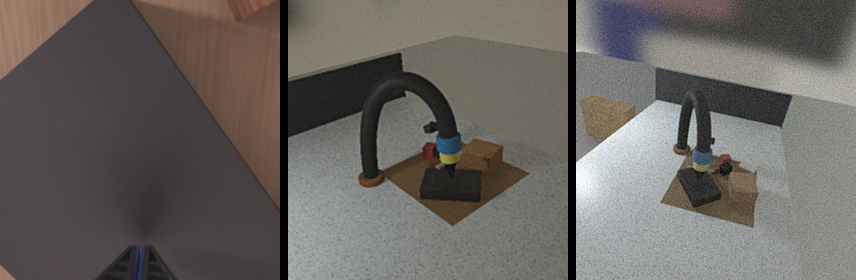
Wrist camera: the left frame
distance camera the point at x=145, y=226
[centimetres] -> 15.2 centimetres
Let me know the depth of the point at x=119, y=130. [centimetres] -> 14.3 centimetres
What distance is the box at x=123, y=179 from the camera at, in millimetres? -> 147 millimetres
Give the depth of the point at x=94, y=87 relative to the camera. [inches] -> 5.5 inches
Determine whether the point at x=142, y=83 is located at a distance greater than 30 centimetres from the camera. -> No
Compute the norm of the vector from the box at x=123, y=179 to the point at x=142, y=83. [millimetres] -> 41 millimetres
